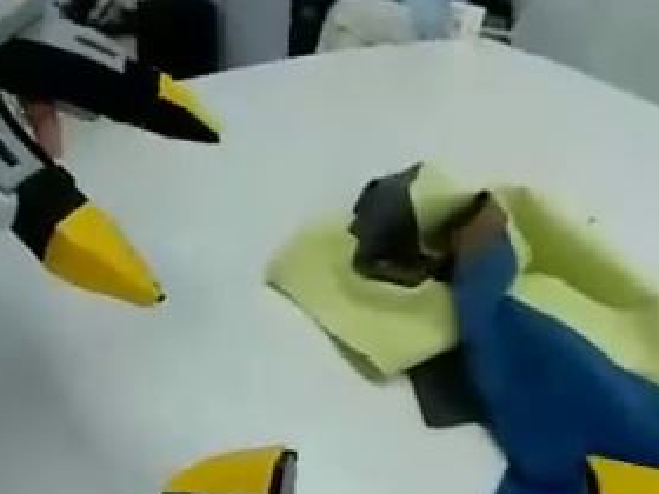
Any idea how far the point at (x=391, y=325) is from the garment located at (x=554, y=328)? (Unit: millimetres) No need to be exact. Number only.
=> 88
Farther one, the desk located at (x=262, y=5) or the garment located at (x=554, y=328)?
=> desk
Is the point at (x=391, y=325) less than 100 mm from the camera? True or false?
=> false
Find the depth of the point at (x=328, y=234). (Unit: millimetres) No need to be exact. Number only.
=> 309
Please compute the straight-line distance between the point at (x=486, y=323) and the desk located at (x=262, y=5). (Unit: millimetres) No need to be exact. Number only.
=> 2194
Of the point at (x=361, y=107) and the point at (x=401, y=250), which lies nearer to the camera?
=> point at (x=401, y=250)
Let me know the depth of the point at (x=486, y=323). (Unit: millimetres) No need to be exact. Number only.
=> 243
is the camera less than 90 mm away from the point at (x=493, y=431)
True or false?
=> false
